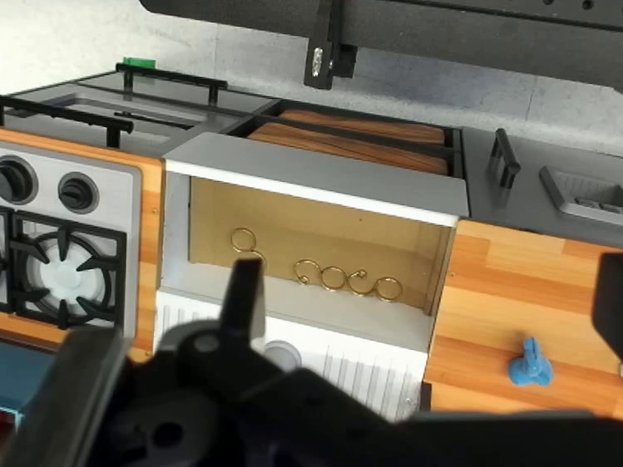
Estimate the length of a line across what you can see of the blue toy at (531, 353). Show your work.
Real size ≈ 4.9 cm
Edge pixels: (531, 337), (531, 383)
Apparent size = 383 − 337 = 46 px
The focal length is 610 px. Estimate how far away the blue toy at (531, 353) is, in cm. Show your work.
Distance = focal length × real size ÷ apparent size = 610 × 4.9 ÷ 46 = 65.0 cm
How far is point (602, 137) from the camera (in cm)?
112.7
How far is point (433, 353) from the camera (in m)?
0.706
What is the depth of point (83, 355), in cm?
10.5
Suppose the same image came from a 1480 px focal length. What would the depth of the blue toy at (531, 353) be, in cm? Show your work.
Distance = focal length × real size ÷ apparent size = 1480 × 4.9 ÷ 46 = 157.7 cm
